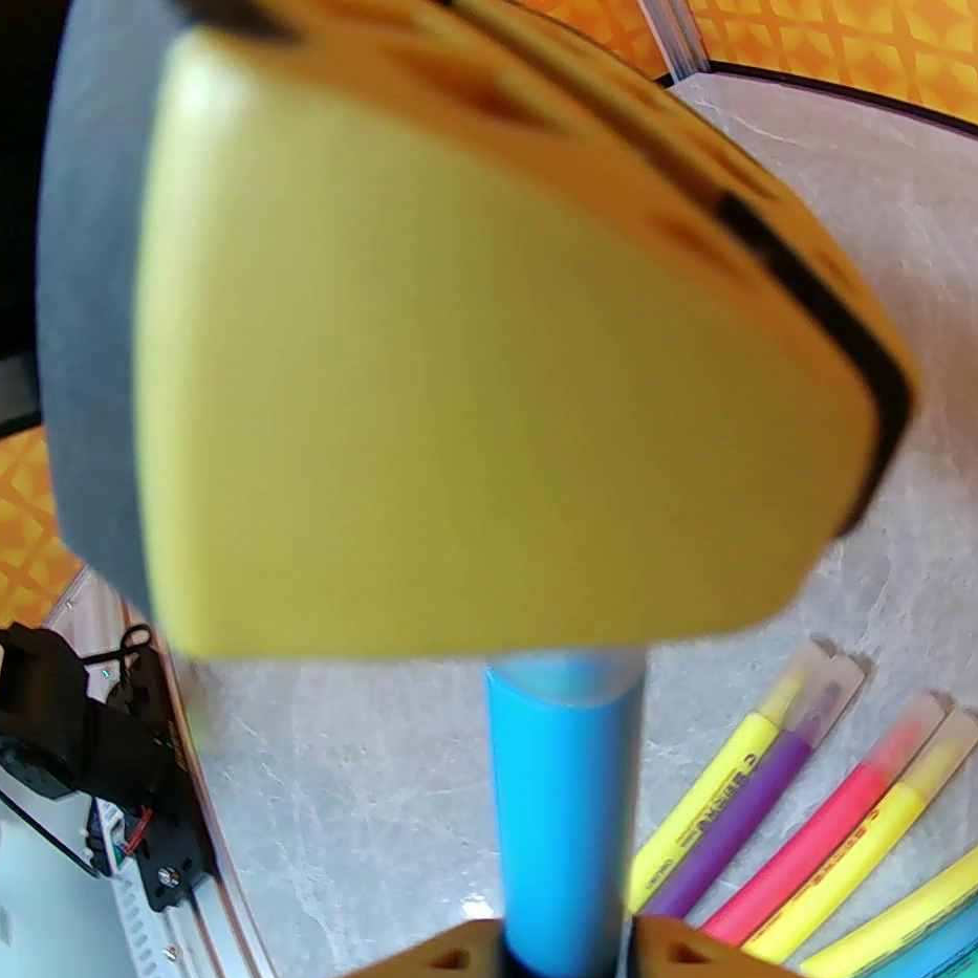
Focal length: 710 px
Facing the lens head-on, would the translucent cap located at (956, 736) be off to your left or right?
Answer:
left
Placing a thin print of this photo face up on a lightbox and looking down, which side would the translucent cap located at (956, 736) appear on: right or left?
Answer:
right
